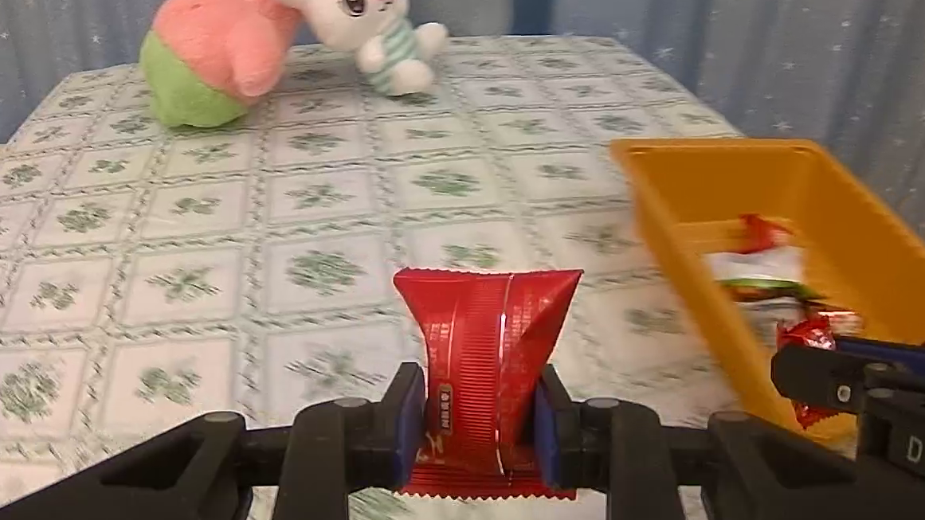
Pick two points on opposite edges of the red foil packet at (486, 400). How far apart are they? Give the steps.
Real size ≈ 5.6 cm
Endpoints: (485, 499), (488, 273)
Size in pixels = sqrt((488 - 485)^2 + (499 - 273)^2) = 226 px
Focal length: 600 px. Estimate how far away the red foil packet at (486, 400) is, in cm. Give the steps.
Depth = focal length * real size / size in pixels = 600 * 5.6 / 226 = 14.9 cm
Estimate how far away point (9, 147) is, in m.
0.490
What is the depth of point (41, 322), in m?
0.319
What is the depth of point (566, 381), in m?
0.332
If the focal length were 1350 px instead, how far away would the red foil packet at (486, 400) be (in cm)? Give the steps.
Depth = focal length * real size / size in pixels = 1350 * 5.6 / 226 = 33.5 cm
